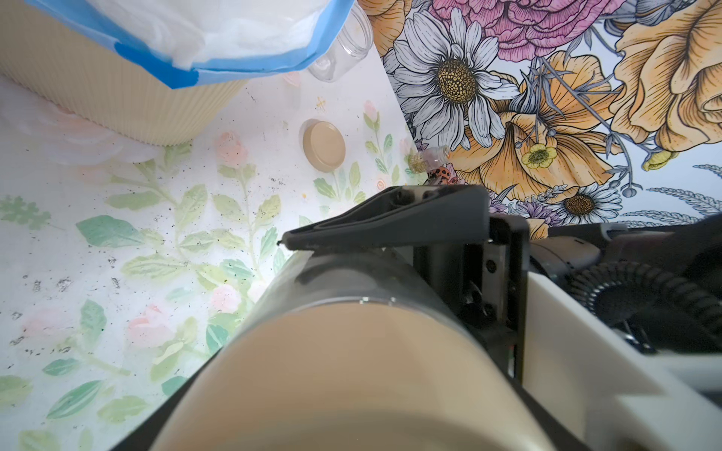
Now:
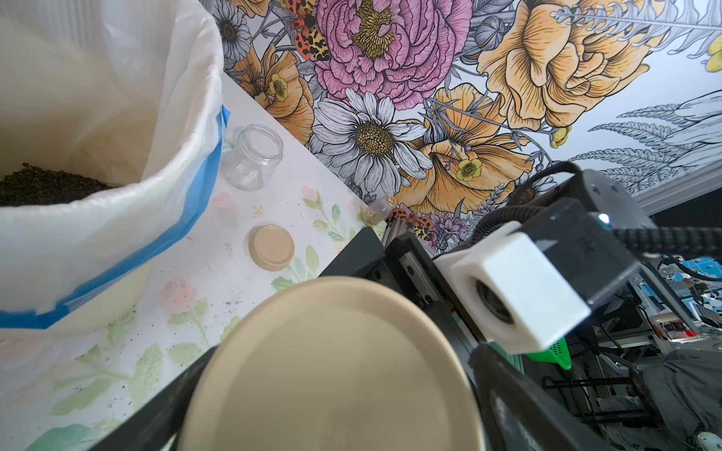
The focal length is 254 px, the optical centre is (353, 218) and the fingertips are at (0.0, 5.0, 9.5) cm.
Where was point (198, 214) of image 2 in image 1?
[315, 55]
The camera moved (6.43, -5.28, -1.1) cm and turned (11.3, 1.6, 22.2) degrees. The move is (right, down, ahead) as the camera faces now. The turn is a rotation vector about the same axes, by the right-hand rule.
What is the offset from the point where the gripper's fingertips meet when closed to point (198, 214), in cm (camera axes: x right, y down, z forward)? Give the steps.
Same point in image 1: (315, 55)
Lens distortion: small, but non-square pixels can throw off triangulation
Estimated depth ≈ 20.9 cm
Right of the camera = (x − centre x) × depth / focal length = (198 − 353) × 20.9 / 254 = -12.8 cm
Down from the camera = (y − centre y) × depth / focal length = (214 − 218) × 20.9 / 254 = -0.3 cm
Offset = (right, down, depth) − fingertips = (-12.8, -0.3, 20.9) − (0.0, 5.0, 9.5) = (-12.8, -5.3, 11.4) cm
If I closed now, would that point be between the fingertips? no
